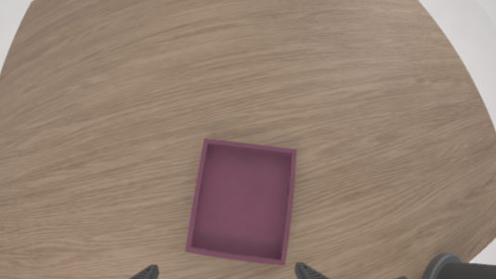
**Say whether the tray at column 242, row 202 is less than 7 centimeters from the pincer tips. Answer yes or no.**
No

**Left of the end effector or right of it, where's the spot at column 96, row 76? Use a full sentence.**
Relative to the end effector, the spot at column 96, row 76 falls on the left.

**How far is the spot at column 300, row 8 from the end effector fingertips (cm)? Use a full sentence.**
From the end effector fingertips to the spot at column 300, row 8 it is 43.3 centimeters.

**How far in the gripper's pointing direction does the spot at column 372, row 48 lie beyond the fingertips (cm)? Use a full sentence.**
The along-axis distance from the fingertips to the spot at column 372, row 48 works out to 25.0 centimeters.

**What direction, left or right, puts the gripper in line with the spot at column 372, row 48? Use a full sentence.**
The side of the gripper that the spot at column 372, row 48 is on is the right.

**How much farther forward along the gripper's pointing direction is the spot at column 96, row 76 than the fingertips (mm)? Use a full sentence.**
Ignoring sideways offset, the spot at column 96, row 76 is ahead of the fingertips along the approach axis by 257 millimeters.

